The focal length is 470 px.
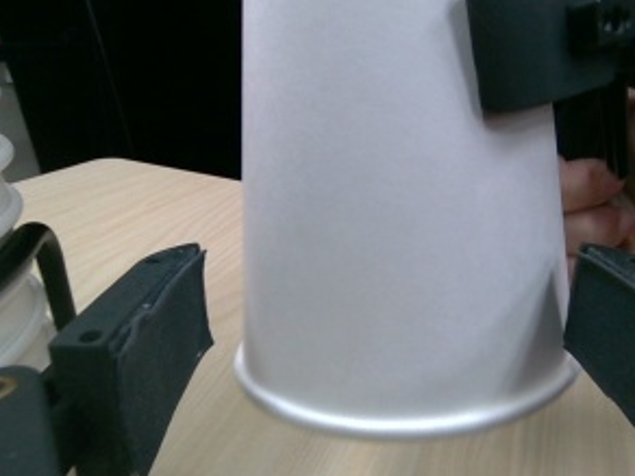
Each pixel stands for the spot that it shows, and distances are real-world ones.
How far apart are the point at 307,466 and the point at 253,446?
27 mm

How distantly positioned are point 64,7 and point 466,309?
1.303 m

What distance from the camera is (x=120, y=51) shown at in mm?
1115

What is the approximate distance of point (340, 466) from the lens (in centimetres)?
20.8

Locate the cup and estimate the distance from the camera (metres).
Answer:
(401, 216), 0.087 metres

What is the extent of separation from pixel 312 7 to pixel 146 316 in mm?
60

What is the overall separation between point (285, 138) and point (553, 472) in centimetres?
20.3

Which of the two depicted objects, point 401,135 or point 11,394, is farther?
point 401,135

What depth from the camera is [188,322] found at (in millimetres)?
91

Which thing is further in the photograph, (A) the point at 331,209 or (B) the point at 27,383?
(A) the point at 331,209

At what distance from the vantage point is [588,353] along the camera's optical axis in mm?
86

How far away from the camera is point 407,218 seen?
3.42 inches

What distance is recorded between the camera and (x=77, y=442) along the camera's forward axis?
2.67 inches

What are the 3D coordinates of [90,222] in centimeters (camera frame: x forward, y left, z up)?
(44.2, 20.8, 1.4)

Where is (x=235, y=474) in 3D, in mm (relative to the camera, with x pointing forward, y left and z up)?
(204, 35, -102)

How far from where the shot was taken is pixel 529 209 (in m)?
0.092

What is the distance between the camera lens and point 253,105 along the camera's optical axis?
9.8 centimetres
